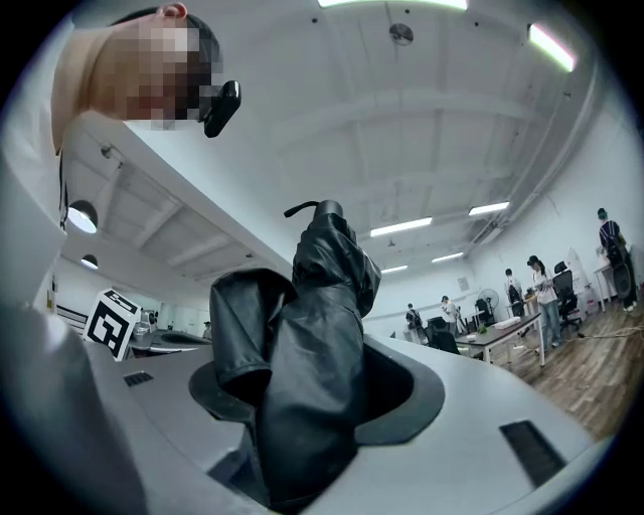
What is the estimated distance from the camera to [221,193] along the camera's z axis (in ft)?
3.759

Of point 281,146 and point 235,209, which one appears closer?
point 235,209

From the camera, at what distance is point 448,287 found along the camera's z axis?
195.17 inches

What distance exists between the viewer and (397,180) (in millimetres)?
2509

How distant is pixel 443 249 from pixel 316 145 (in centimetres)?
555.3

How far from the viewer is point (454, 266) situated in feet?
16.743

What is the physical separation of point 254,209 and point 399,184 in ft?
8.731

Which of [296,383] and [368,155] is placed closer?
[296,383]

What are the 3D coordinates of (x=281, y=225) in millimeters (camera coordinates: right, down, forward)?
(-559, -442, 2058)

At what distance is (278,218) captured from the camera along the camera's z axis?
200.5 cm

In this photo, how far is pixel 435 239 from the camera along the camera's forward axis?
4.477m

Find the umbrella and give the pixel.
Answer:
(307,353)

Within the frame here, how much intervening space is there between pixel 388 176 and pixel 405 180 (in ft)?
1.252

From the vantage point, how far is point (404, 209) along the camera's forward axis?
131.25 inches

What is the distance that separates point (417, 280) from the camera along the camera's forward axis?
18.006ft

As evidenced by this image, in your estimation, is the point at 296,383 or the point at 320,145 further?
the point at 320,145

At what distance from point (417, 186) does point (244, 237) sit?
10.888ft

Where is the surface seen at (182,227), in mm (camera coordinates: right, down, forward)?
(-3617, -778, 3131)
